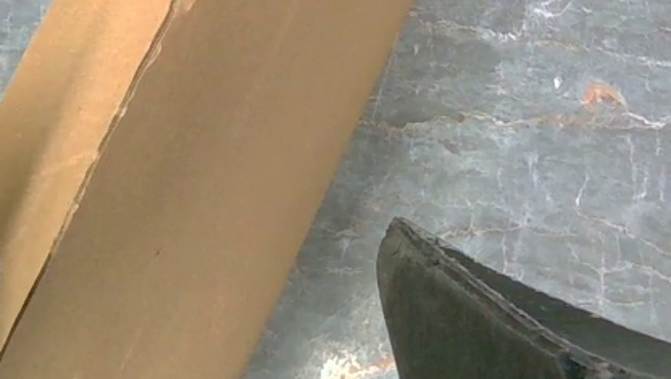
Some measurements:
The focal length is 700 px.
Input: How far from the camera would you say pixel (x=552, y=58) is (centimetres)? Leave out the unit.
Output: 38.7
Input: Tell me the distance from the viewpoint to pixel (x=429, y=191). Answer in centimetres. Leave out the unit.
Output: 37.5
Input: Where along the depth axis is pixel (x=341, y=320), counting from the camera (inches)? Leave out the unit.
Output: 14.4
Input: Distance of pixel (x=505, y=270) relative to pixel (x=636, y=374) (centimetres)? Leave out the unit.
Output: 30.3
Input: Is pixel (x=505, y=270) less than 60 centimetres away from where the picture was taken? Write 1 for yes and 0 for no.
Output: 1
